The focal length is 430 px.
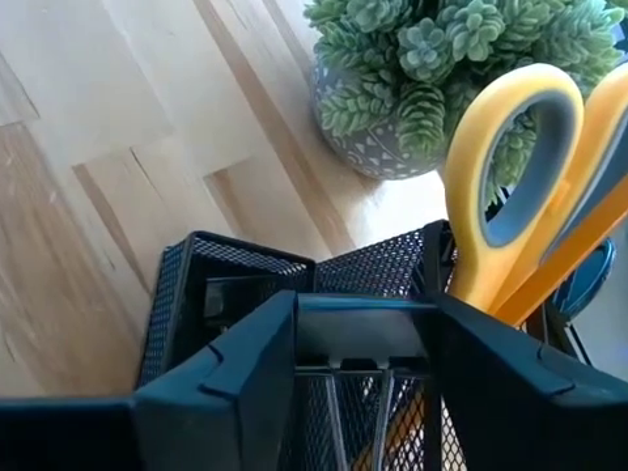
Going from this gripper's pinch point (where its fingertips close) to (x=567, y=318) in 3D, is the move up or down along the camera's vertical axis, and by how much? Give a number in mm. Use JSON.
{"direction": "down", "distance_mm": 41}

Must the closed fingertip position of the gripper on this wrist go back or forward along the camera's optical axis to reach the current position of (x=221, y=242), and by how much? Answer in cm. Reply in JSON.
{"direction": "forward", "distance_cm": 4.4}

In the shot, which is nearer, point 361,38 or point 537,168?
point 537,168

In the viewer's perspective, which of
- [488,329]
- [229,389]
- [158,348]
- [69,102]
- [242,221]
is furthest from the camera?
[242,221]

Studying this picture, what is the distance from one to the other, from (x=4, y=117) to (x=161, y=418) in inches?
6.48

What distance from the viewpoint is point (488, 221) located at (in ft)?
0.377

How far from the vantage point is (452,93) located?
0.539 ft

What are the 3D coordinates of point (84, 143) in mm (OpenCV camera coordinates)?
(-90, -36, 168)

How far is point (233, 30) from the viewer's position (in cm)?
22.3

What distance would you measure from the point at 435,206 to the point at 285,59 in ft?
0.437

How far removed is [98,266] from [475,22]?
0.513ft

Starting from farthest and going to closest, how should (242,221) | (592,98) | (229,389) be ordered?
(242,221) → (592,98) → (229,389)

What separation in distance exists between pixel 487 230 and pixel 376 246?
0.042 metres

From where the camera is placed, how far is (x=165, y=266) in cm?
16.5

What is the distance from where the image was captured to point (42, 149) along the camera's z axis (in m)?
0.159

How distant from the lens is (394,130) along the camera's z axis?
7.51 inches

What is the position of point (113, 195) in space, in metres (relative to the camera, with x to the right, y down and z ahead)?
(-0.079, -0.016, 0.170)

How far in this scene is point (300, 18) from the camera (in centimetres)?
25.3

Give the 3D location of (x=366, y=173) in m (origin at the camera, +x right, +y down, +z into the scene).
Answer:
(0.029, -0.034, 0.231)

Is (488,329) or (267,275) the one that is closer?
(488,329)

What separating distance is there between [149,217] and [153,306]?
37 millimetres

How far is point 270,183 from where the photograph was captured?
213 millimetres

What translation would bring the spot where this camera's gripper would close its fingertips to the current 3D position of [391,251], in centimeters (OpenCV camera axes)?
(1.1, -1.4, 2.9)

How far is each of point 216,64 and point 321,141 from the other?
0.221ft

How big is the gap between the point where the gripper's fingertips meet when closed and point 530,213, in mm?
52

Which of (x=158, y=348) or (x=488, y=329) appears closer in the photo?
(x=488, y=329)

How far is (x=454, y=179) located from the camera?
0.326 ft
